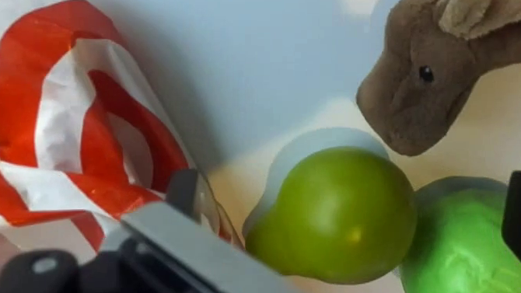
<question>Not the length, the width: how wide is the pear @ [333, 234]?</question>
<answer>Roughly 0.061 meters.</answer>
